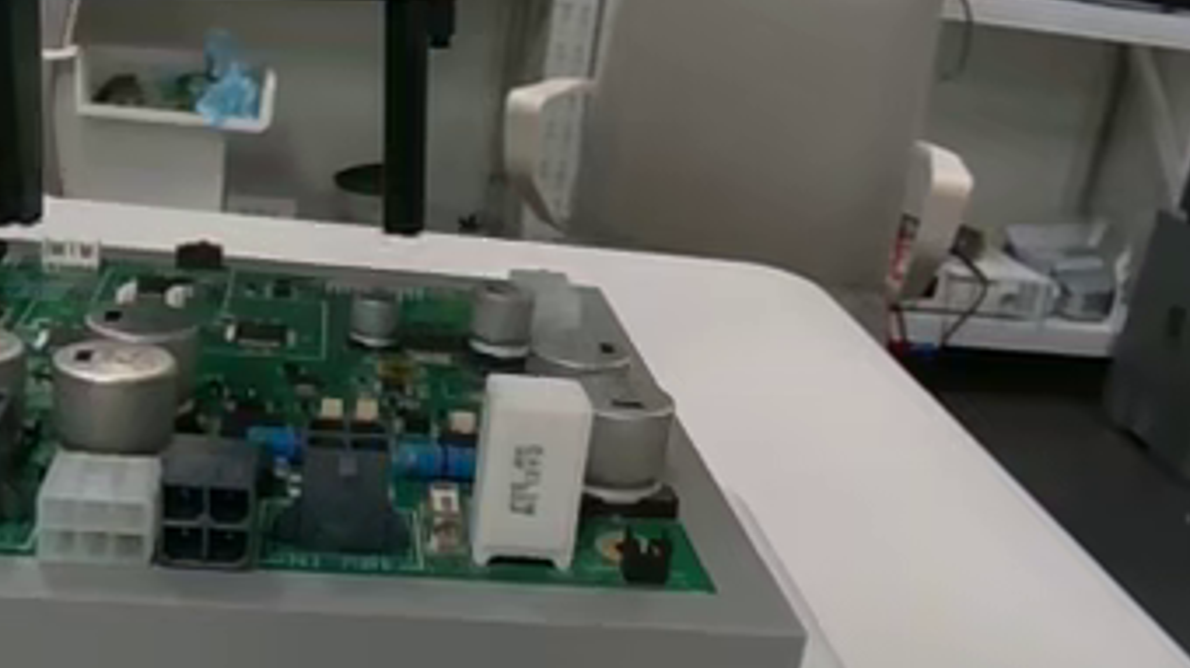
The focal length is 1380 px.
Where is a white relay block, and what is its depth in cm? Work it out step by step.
Position in the image: (530, 484)
Edges: (520, 556), (543, 379)
Apparent size = sqrt((543 - 520)^2 + (556 - 379)^2) = 178 px
Physical size ≈ 2.4 cm
Distance from the camera = focal length * physical size / apparent size = 1380 * 2.4 / 178 = 18.6 cm
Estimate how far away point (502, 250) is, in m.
0.900
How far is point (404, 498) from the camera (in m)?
0.205
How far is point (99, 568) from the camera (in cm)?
17.4
